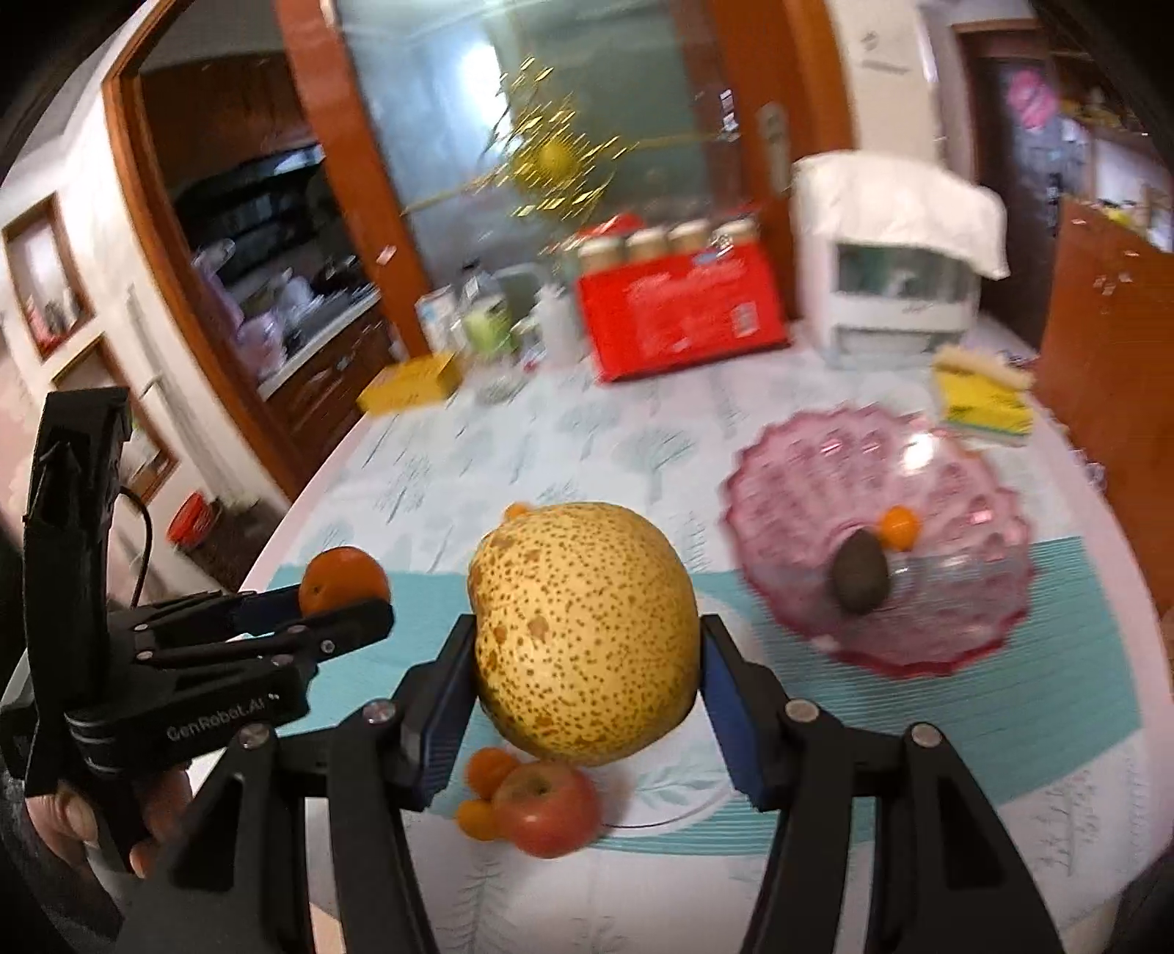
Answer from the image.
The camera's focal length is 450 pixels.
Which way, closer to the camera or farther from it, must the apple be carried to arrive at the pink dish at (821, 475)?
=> farther
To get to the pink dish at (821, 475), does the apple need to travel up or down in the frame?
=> up
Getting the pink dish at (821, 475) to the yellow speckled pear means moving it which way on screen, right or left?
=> left
